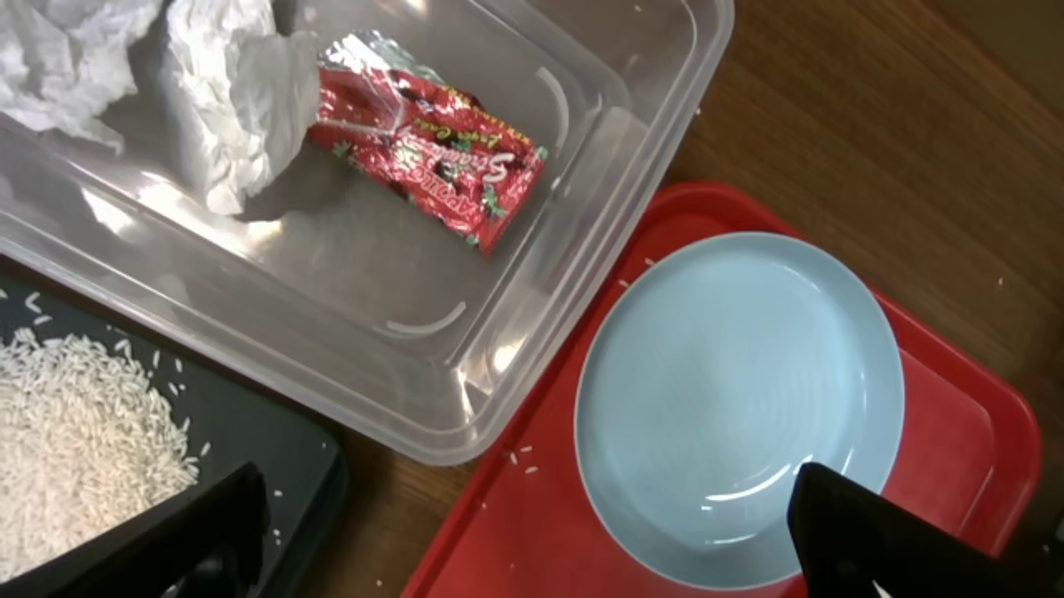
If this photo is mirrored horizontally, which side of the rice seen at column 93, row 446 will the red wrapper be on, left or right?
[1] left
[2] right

1

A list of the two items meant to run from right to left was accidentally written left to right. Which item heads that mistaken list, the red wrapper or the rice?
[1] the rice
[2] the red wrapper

1

